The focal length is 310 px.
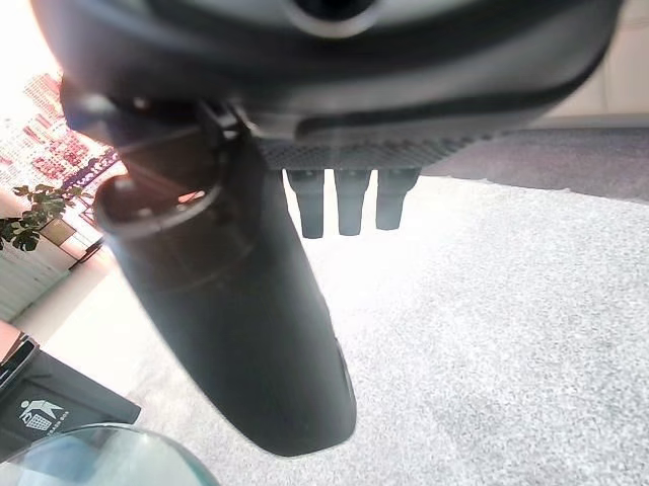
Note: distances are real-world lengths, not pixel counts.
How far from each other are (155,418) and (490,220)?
3.076ft

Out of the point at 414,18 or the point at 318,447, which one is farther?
the point at 318,447

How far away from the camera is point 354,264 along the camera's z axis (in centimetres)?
78.9

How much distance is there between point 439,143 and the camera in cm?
6.2

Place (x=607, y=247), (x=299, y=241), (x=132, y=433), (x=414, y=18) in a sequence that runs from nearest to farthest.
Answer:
(x=414, y=18), (x=299, y=241), (x=132, y=433), (x=607, y=247)

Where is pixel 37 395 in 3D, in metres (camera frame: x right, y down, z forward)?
(-0.589, 0.292, 0.610)

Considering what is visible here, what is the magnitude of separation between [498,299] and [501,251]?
10.7 cm

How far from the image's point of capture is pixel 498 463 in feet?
1.135

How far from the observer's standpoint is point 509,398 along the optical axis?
384 millimetres

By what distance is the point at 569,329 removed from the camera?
401 mm

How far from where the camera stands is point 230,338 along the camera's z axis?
0.063 meters

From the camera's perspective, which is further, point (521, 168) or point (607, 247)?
point (521, 168)

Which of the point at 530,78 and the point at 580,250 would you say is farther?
the point at 580,250

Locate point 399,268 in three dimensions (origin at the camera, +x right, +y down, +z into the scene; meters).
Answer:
(0.164, 0.036, 0.678)

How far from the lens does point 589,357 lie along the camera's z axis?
366 mm

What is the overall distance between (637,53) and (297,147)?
629 millimetres

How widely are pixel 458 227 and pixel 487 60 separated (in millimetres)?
672

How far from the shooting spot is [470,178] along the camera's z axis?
76.7cm

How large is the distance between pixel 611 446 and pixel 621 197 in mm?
392

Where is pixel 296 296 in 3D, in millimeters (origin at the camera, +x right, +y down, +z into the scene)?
(-6, 10, 68)

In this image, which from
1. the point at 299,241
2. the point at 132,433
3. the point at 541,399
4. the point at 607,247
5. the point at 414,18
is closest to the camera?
the point at 414,18

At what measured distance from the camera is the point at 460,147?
65 millimetres

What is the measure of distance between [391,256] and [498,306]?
0.914 feet
